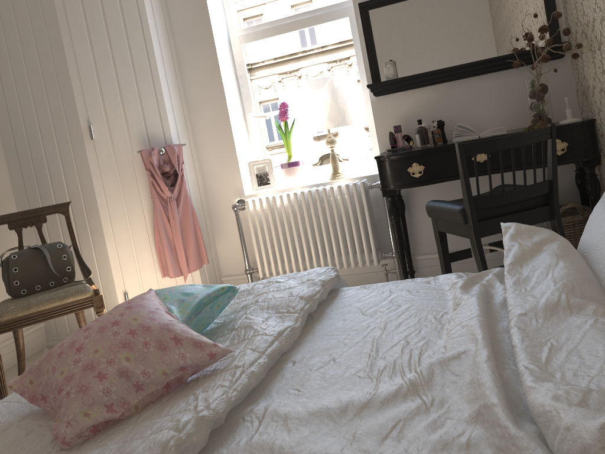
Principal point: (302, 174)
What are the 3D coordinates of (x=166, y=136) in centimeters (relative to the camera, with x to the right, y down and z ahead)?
(-86, -24, 330)

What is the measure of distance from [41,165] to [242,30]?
1.60 m

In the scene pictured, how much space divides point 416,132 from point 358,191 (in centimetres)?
50

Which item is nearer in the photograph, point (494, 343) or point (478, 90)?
point (494, 343)

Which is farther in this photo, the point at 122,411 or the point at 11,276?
the point at 11,276

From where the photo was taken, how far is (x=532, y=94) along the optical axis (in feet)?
8.84

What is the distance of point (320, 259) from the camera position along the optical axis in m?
3.25

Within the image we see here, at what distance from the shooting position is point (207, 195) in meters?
3.61

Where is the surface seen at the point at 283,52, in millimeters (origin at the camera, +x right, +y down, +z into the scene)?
(-128, -842, 3595)

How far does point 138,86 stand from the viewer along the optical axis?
3.23 meters

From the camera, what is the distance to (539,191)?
85.9 inches

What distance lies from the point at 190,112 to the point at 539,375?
10.1 feet

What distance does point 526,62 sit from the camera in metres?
2.90

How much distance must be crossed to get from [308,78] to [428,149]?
1167 millimetres

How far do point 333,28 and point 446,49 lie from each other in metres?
0.81

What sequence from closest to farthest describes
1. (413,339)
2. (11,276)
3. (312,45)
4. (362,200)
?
(413,339) → (11,276) → (362,200) → (312,45)

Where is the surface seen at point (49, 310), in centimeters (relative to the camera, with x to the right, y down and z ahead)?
(-121, 65, 249)

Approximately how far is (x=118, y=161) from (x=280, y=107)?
1079 millimetres

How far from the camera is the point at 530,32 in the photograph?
246 cm

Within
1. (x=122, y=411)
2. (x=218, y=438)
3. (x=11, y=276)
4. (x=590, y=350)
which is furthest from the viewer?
(x=11, y=276)

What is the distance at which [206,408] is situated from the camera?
3.04ft

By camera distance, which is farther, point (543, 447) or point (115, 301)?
point (115, 301)

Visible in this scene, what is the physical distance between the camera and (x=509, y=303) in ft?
3.85
